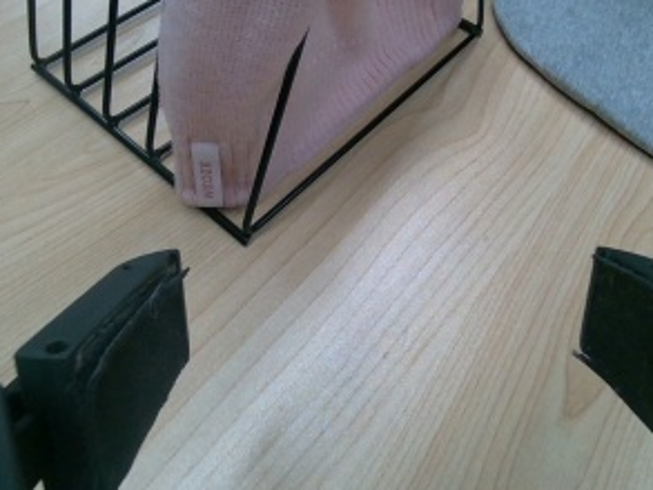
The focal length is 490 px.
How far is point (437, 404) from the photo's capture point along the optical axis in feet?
0.57

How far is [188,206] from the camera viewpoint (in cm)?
21.6

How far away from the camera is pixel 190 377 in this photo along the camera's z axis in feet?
0.58

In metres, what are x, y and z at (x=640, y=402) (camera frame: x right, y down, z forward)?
(0.055, 0.028, 0.084)

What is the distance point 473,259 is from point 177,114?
13.1cm

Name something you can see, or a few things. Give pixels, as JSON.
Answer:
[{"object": "pink hat", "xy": [306, 67]}]

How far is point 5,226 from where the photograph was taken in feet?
0.68

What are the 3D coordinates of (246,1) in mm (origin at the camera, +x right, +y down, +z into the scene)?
(-22, -66, 130)

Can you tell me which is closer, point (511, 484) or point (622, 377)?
point (622, 377)

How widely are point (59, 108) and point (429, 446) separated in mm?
233

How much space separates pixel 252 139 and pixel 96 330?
0.398 ft

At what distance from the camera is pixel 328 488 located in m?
0.16

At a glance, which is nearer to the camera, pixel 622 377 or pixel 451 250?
pixel 622 377

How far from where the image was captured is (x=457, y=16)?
0.27m

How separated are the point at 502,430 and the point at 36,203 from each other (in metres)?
0.21

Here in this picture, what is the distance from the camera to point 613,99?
25.0cm

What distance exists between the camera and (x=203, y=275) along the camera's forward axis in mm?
199
